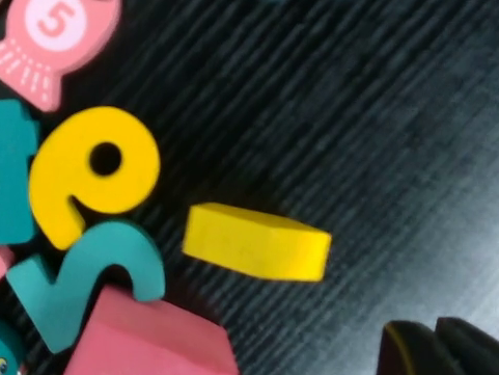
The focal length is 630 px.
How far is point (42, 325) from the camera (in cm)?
16.7
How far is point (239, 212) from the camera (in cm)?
16.2
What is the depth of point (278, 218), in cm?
16.8
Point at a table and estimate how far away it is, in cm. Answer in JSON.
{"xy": [395, 109], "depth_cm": 17.2}
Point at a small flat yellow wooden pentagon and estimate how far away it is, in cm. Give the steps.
Position in the image: (255, 241)
Opposite edges: (186, 229), (326, 259)
Size in the image = sqrt((326 - 186)^2 + (259 - 229)^2) = 143 px
Real size: about 3.5 cm
Distance from the camera = focal length * real size / size in the image = 630 * 3.5 / 143 = 15.4 cm
